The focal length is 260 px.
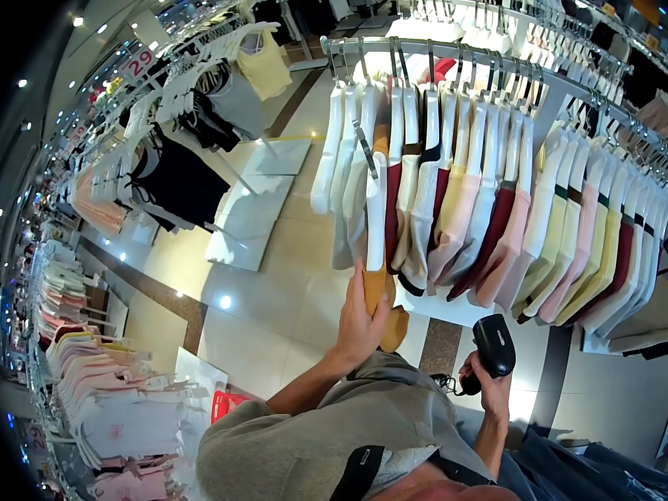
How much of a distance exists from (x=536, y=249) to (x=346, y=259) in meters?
0.364

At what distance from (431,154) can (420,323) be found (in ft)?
4.181

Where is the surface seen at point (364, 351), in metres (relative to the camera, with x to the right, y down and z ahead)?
(0.043, 0.145, 0.348)

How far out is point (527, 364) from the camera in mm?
1355

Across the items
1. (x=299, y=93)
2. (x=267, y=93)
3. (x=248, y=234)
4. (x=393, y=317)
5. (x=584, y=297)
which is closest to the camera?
(x=584, y=297)

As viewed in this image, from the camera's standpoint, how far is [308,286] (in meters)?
1.828

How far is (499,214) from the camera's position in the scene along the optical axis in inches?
13.10

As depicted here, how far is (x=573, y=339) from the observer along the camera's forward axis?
1109 mm

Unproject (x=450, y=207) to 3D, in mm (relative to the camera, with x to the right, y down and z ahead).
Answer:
(179, -70, 369)

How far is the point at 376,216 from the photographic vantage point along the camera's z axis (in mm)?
333

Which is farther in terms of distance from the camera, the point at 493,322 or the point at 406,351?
the point at 406,351

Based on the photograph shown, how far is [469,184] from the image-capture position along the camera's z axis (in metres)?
0.334

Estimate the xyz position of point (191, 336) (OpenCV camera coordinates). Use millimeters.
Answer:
(-1299, 731, 1947)

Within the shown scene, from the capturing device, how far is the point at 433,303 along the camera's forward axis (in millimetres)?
1500

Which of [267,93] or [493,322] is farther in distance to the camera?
[267,93]

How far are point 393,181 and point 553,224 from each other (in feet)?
0.885

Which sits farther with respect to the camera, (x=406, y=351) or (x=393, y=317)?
(x=406, y=351)

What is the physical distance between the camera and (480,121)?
311 mm

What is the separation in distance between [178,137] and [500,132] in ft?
5.122

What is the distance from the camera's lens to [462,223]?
1.128 feet

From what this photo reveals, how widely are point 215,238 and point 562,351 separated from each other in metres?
2.901

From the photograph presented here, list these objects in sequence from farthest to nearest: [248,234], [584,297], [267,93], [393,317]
1. [248,234]
2. [267,93]
3. [393,317]
4. [584,297]

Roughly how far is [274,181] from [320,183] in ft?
6.471
